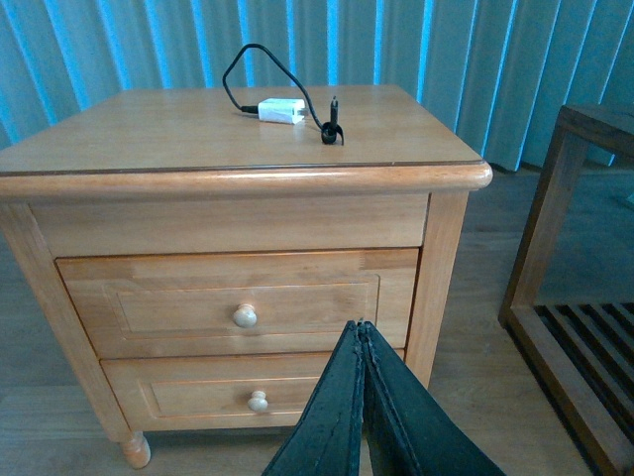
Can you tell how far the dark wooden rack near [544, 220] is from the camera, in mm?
~707 millimetres.
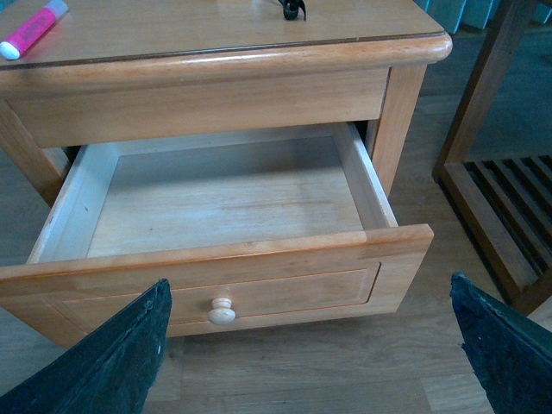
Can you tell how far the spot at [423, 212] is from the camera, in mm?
~813 millimetres.
